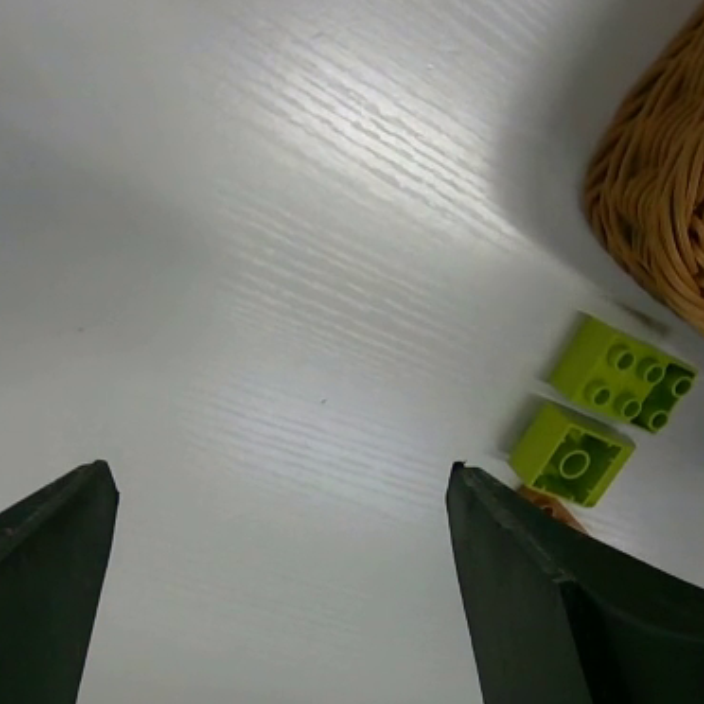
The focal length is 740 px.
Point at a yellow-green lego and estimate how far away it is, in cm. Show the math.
Pixel: (566, 453)
Edge pixels: (527, 432), (610, 481)
Size in the image = √((610 − 527)² + (481 − 432)²) = 96 px
Physical size ≈ 4.0 cm
Depth = focal length × physical size / size in the image = 740 × 4.0 / 96 = 30.8 cm
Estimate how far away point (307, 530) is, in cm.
30.6
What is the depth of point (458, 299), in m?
0.28
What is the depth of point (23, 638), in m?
0.10
